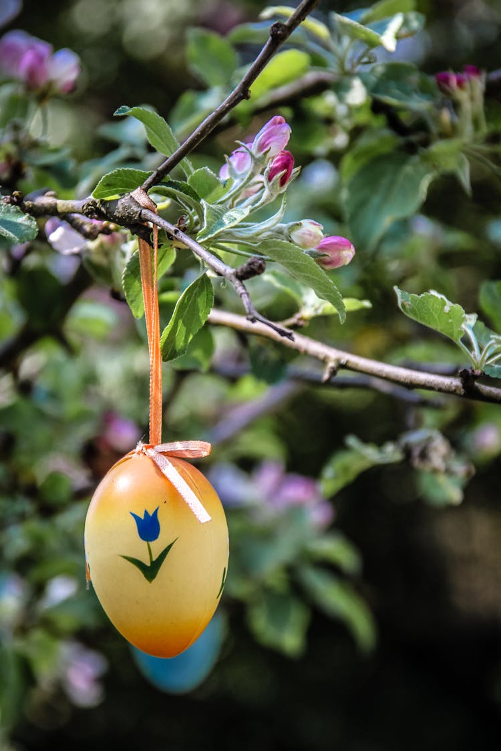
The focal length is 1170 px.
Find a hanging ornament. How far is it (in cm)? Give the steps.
Location: (156, 523)
Edge pixels: (141, 192), (160, 654)
Size in the image = √((160 − 141)² + (654 − 192)²) = 462 px
Physical size ≈ 12.8 cm
Distance from the camera = focal length × physical size / size in the image = 1170 × 12.8 / 462 = 32.4 cm
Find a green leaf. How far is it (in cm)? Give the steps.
Location: (384, 194)
Edge pixels: (349, 235), (421, 155)
Size in the image = √((421 − 349)² + (235 − 155)²) = 108 px
Physical size ≈ 4.2 cm
Distance from the camera = focal length × physical size / size in the image = 1170 × 4.2 / 108 = 45.5 cm
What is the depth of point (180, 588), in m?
0.322
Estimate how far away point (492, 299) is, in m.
0.418
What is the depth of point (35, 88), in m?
0.478
